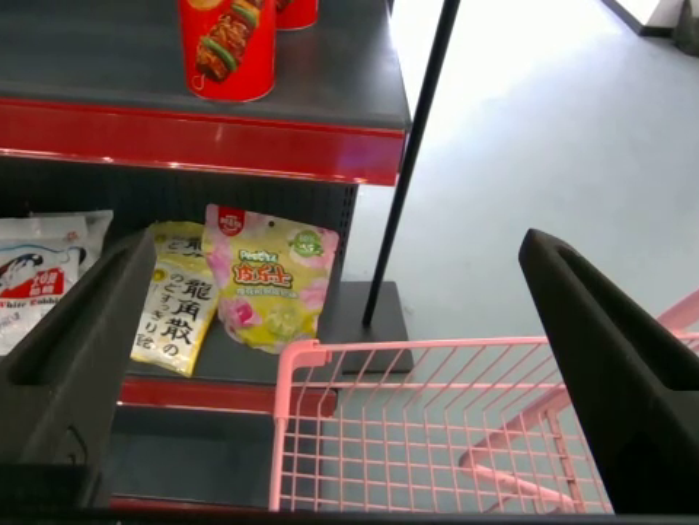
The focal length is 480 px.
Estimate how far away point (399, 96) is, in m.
0.35
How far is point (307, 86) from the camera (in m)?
0.36
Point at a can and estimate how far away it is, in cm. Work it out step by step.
Pixel: (227, 26)
Edge pixels: (184, 51), (274, 51)
Apparent size = 274 - 184 = 90 px
Real size ≈ 6.0 cm
Distance from the camera = focal length · real size / apparent size = 480 · 6.0 / 90 = 32.0 cm
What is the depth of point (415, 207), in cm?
178.5
